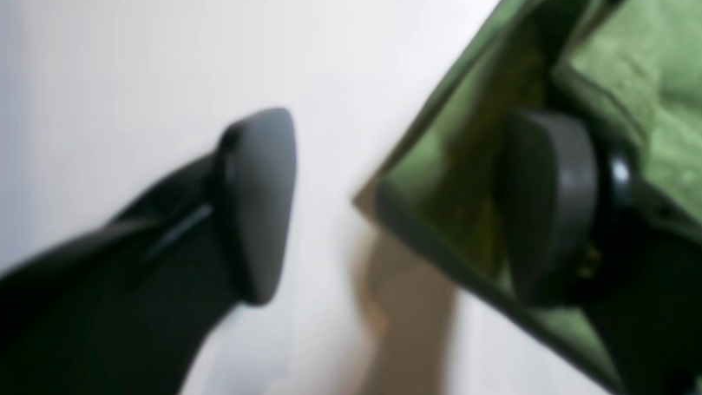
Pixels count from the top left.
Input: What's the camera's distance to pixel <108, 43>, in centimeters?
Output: Around 13.3 centimeters
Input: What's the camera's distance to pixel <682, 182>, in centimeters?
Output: Around 12.8 centimeters
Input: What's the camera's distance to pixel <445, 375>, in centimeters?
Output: Around 13.1 centimeters
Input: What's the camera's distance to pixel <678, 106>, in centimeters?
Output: Around 12.7 centimeters
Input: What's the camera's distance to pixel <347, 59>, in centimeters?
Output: Around 13.1 centimeters
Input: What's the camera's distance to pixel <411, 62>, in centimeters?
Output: Around 13.1 centimeters
